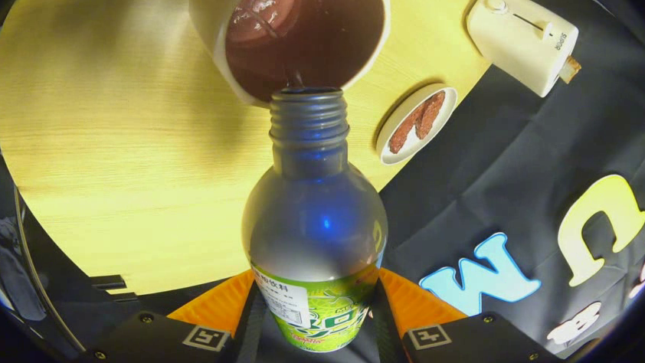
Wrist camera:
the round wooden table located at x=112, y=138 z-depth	16.3 cm.
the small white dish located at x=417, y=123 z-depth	41.3 cm.
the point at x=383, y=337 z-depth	8.7 cm.
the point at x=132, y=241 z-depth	29.8 cm.
